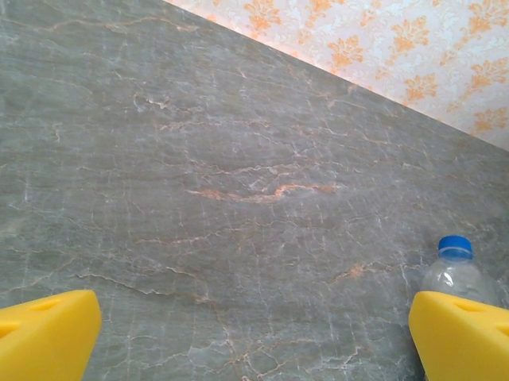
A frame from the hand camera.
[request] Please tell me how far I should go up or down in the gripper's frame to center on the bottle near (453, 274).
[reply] down: 14.6 cm
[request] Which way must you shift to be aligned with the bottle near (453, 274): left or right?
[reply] right
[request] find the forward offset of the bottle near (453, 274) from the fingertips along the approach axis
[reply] 18.6 cm
